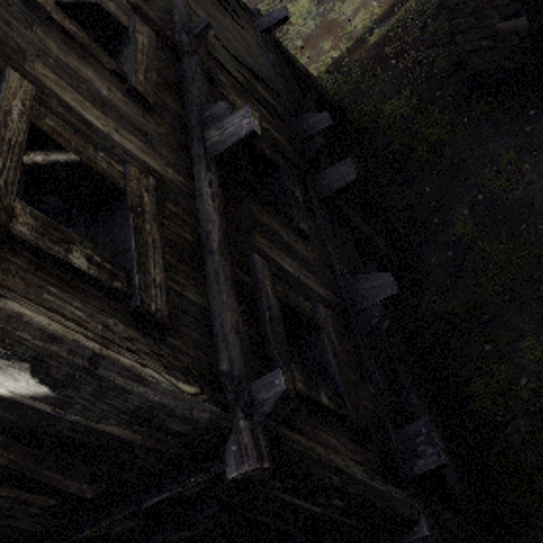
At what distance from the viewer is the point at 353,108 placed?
49.3 feet

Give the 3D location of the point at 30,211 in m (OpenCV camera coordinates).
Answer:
(-1.37, -0.37, 3.57)

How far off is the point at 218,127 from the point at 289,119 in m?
3.88

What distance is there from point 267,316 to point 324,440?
107 cm

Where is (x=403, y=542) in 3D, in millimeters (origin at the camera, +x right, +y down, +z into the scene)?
(1223, 2378, 6266)

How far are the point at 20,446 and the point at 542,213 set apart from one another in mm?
9176

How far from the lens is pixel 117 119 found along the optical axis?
16.5 feet

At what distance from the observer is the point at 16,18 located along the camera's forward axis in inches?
175

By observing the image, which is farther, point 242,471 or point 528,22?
point 528,22

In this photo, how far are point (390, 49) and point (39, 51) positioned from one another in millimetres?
12389

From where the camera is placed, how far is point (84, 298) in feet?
12.2

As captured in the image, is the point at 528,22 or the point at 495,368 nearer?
the point at 495,368

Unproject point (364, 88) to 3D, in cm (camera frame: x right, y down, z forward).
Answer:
(237, -465, 1508)

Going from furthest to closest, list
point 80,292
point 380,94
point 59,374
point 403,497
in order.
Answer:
point 380,94 > point 403,497 > point 80,292 > point 59,374

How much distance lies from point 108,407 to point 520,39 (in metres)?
10.5

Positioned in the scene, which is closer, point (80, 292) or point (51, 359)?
point (51, 359)

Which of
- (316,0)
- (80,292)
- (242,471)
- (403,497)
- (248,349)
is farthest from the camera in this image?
(316,0)

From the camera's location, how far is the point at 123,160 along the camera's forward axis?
4.82 m

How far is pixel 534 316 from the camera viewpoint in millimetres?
9485

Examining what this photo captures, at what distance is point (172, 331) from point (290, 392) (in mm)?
881

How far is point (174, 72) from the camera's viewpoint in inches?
262

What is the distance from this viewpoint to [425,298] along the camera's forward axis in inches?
420

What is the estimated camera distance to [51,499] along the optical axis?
4.31 metres
